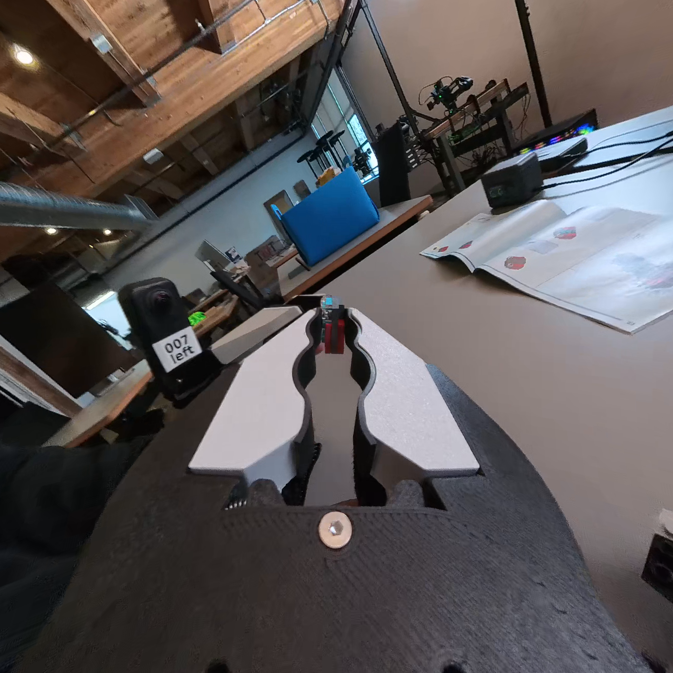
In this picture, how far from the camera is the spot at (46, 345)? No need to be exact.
About 184cm.
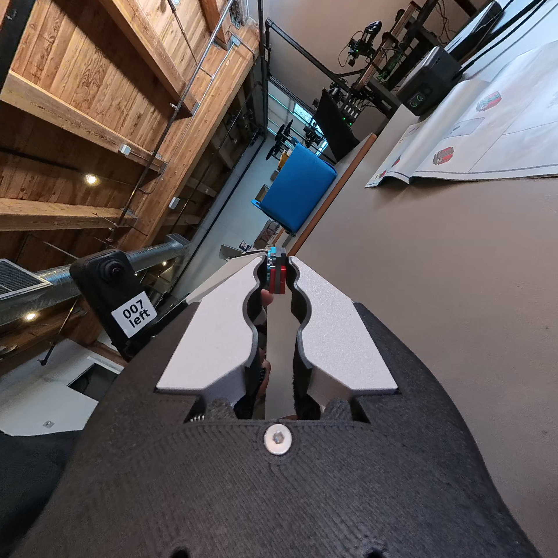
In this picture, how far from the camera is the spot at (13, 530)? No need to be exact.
About 18cm.
